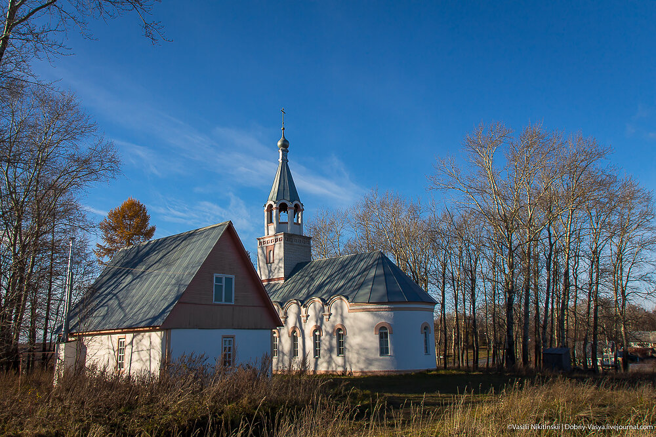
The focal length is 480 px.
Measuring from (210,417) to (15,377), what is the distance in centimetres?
907

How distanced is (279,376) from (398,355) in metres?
14.1

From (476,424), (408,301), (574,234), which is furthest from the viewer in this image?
(574,234)

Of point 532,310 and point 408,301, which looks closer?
point 408,301

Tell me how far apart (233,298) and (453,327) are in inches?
1289

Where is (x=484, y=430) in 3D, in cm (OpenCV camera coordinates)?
(280, 380, 863)

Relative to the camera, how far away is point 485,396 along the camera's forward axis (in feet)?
52.5

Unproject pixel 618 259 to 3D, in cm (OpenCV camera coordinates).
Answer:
(2020, 283, 3353)

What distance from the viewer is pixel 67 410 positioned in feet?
29.9

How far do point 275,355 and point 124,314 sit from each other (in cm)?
1323

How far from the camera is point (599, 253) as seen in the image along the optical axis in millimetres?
32625

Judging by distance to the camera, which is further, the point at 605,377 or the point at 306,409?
the point at 605,377

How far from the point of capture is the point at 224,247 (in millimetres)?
20938

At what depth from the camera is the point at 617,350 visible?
110 ft

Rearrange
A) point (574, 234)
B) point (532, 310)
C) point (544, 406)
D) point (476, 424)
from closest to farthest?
point (476, 424)
point (544, 406)
point (574, 234)
point (532, 310)

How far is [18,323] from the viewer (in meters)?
15.8

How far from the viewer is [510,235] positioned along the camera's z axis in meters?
27.7

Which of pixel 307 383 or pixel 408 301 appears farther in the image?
pixel 408 301

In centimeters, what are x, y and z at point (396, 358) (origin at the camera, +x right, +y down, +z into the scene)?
(378, 770, 2655)

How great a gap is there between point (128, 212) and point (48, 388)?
35.9m

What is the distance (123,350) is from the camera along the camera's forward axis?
20.1 metres

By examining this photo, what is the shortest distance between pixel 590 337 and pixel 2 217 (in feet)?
136

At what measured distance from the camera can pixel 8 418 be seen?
8.69 metres
